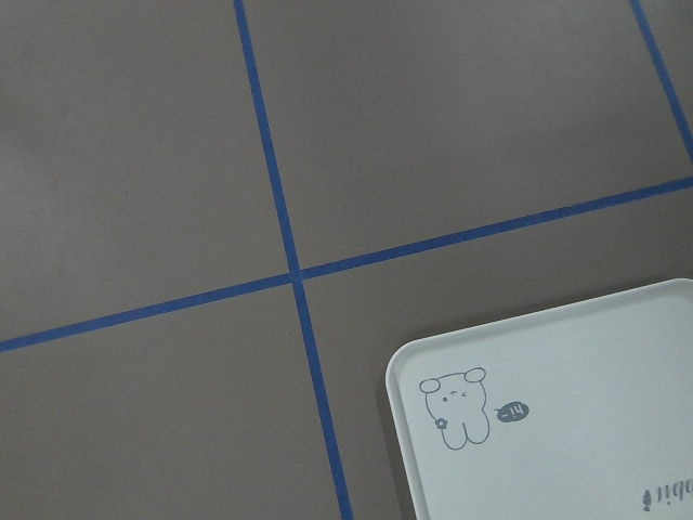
Report the point-to-point distance between pixel 233,342 and pixel 342,340.
A. 4.6 cm
B. 10.0 cm
-> B
Camera distance of pixel 670,24?
A. 51.3 cm
B. 110.1 cm
-> A
How far is pixel 663,254 away from pixel 121,210?
A. 51.4 cm
B. 24.1 cm
C. 11.3 cm
D. 109.5 cm
-> A
What's the as-the-crow-flies distance from pixel 309,31 to pixel 315,481?
A. 77.4 cm
B. 43.7 cm
-> B
How far into the scene is pixel 233,342, counting from the camera?
A. 46.1 cm
B. 32.8 cm
-> A
camera to pixel 309,31 distance pls
A. 52.1 cm
B. 97.8 cm
-> A
Determine whether pixel 121,210 is located at a distance greater than 100 cm from the camera.
A. No
B. Yes
-> A
What's the camera's distance to pixel 315,481?
A. 93.2 cm
B. 43.6 cm
-> B
